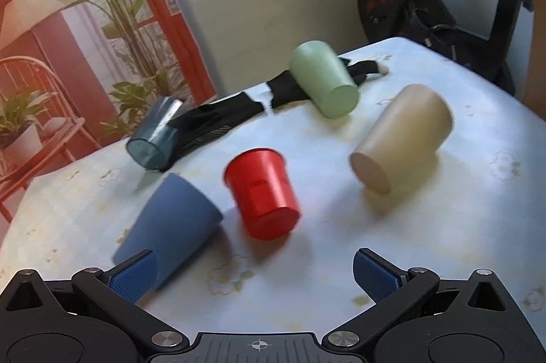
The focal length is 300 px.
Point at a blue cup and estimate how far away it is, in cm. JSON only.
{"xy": [177, 220], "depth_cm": 25.3}
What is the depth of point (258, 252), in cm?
27.0
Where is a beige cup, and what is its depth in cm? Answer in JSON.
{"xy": [415, 122], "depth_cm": 24.2}
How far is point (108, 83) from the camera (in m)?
0.855
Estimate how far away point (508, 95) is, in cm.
30.7
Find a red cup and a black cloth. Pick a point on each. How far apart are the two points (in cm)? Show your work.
Red cup: pixel (257, 182), depth ≈ 25.8 cm
Black cloth: pixel (204, 124), depth ≈ 44.0 cm
Difference across the image ≈ 11.8 cm
Depth difference = 44.0 - 25.8 = 18.2 cm
Total distance = sqrt(difference across the image^2 + depth difference^2) = sqrt(11.8^2 + 18.2^2) = 21.7 cm
